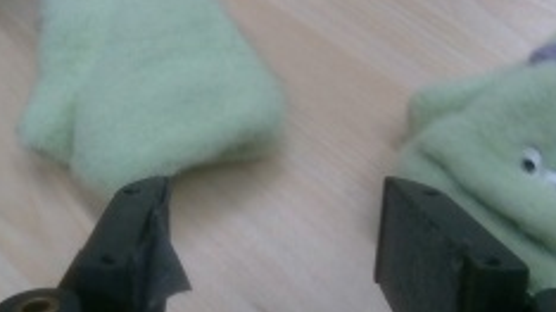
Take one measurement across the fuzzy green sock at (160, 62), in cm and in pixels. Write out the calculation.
Actual size ≈ 7.4 cm
Edge pixels: (34, 94), (246, 41)
Size in the image = √((246 − 34)² + (94 − 41)²) = 219 px
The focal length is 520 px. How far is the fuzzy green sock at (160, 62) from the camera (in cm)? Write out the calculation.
Depth = focal length × actual size ÷ size in the image = 520 × 7.4 ÷ 219 = 17.6 cm
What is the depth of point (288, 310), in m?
0.15
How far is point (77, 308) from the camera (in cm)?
6.7
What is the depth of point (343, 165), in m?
0.17
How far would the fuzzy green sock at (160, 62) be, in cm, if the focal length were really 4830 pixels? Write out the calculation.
Depth = focal length × actual size ÷ size in the image = 4830 × 7.4 ÷ 219 = 163.2 cm
